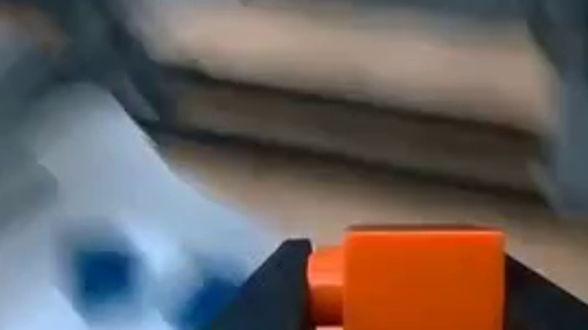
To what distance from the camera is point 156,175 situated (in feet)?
1.198

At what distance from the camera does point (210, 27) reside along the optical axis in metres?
0.543

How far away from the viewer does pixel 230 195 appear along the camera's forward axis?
42.7 cm

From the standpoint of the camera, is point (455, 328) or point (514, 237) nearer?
point (455, 328)

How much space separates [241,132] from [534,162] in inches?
6.95

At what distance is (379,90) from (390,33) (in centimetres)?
7.3

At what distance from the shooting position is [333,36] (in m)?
0.523

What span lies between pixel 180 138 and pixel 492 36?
0.783 feet

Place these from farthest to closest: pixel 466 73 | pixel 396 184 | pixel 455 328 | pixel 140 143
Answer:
pixel 466 73
pixel 396 184
pixel 140 143
pixel 455 328

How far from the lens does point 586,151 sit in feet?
1.289

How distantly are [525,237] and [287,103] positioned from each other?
0.172m

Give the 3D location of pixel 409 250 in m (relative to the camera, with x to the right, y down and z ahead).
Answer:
(0.014, 0.010, 0.085)

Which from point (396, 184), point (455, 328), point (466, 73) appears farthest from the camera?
point (466, 73)

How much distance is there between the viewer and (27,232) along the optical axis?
35.5 centimetres

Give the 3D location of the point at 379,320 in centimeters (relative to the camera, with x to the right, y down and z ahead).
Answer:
(1.0, 1.8, 8.4)

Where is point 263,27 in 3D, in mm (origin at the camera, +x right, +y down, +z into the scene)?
(-23, -104, 537)

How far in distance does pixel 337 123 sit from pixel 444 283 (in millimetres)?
363

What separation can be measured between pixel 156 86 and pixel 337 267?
39.5 cm

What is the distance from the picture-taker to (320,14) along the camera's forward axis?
0.547 m

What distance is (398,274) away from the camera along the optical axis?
0.277 ft

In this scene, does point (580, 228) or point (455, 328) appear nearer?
point (455, 328)

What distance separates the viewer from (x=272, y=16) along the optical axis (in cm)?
54.8

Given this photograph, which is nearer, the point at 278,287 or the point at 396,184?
the point at 278,287
